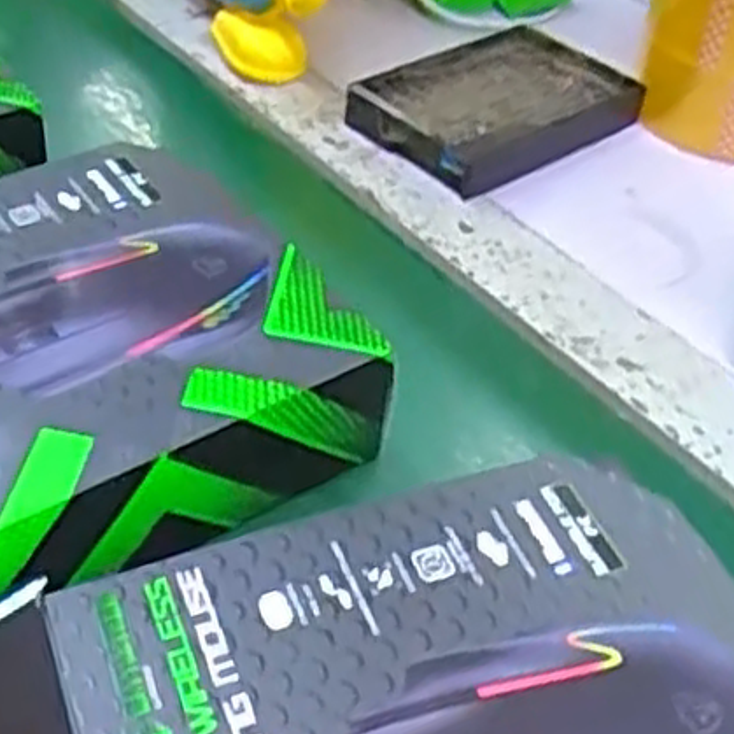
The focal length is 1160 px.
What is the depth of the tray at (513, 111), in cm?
61.1
